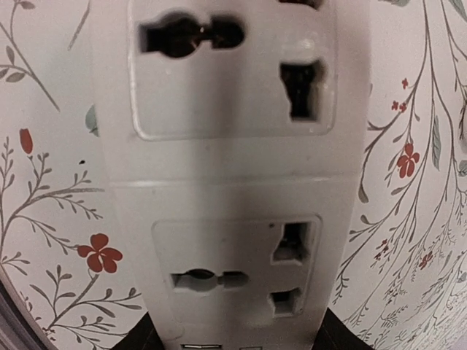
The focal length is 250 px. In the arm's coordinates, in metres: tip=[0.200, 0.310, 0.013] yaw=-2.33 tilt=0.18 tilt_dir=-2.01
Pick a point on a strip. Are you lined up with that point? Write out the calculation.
Strip: pixel (227, 189)
Going straight down, the gripper lands at: (235, 292)
Gap right in the image: about -0.006 m
Gap up in the image: about 0.062 m
Image right, in the arm's axes = (cos(yaw), sin(yaw)) = (cos(-2.33), sin(-2.33)) = (-0.688, -0.725)
Image up, in the arm's axes = (-sin(yaw), cos(yaw)) = (0.725, -0.688)
Move = gap right * image right + gap up * image up = -0.006 * (-0.688, -0.725) + 0.062 * (0.725, -0.688) = (0.049, -0.038) m
Target = tip + move = (0.200, 0.310) + (0.049, -0.038) = (0.249, 0.272) m
Distance to move = sqrt(0.049^2 + (-0.038)^2) = 0.062 m
Lined up (within 0.02 m)? 0.062 >= 0.02, so no
